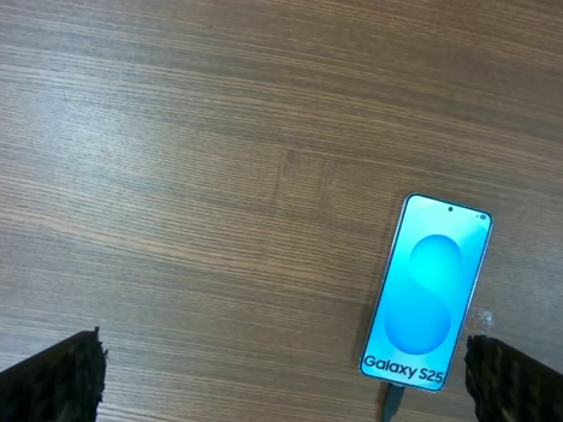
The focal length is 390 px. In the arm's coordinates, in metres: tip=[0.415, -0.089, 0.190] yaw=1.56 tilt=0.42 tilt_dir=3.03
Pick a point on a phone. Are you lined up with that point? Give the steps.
Phone: at (443, 229)
Spot straight below the gripper: (278, 250)
Gap right in the picture ≈ 0.125 m
Gap up in the picture ≈ 0.017 m
Picture right, in the arm's axes = (cos(yaw), sin(yaw)) = (cos(1.56), sin(1.56)) = (0.011, 1.000)
Picture up, in the arm's axes = (-sin(yaw), cos(yaw)) = (-1.000, 0.011)
Move = gap right × picture right + gap up × picture up = 0.125 × (0.011, 1.000) + 0.017 × (-1.000, 0.011) = (-0.016, 0.125) m
Goal = tip + move = (0.415, -0.089) + (-0.016, 0.125) = (0.399, 0.036) m
Distance to move = √((-0.016)² + 0.125²) = 0.126 m
Lined up (within 0.02 m)? 0.126 ≥ 0.02, so no
